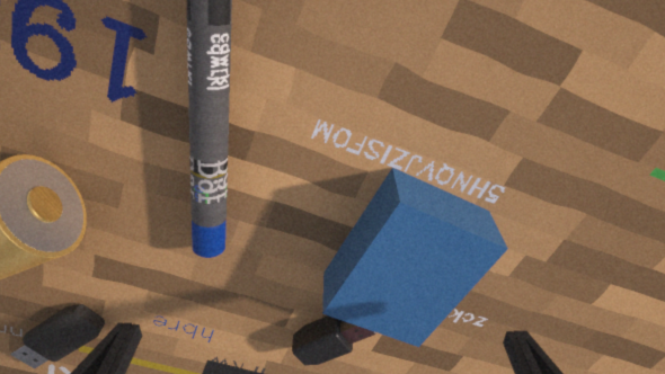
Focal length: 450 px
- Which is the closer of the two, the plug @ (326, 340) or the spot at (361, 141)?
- the spot at (361, 141)
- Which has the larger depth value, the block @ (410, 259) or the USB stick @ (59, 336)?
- the USB stick
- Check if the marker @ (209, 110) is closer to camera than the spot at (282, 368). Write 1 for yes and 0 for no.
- 1
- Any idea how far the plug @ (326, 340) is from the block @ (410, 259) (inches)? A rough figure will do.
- 2 inches
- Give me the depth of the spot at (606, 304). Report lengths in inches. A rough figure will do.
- 7 inches
